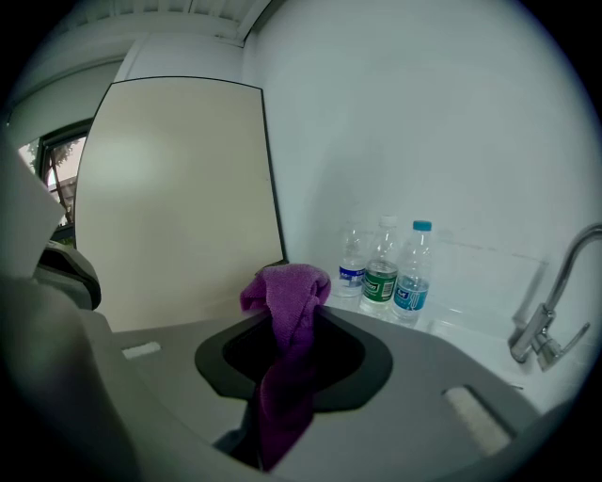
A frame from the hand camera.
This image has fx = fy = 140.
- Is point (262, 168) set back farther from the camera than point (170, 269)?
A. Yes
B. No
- A
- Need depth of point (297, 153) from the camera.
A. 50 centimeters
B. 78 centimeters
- A
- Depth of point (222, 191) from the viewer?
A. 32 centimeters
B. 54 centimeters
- B
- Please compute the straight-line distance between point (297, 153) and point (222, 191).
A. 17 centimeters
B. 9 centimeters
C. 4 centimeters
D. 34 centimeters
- D
